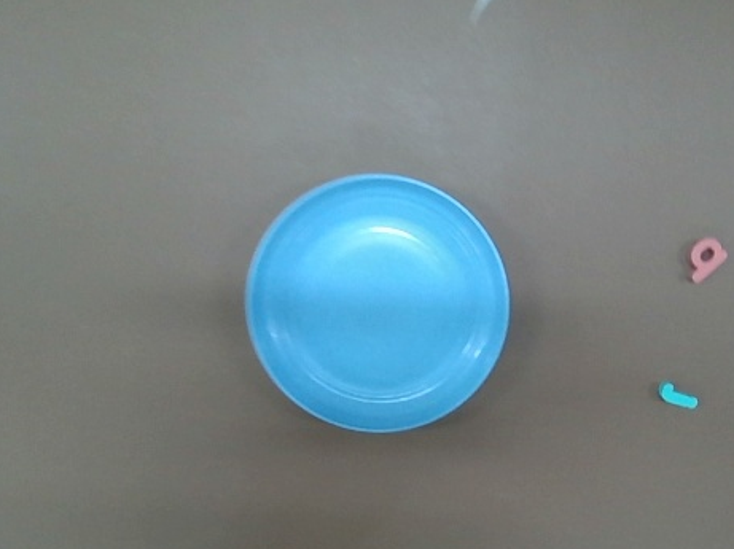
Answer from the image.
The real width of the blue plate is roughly 197 mm.
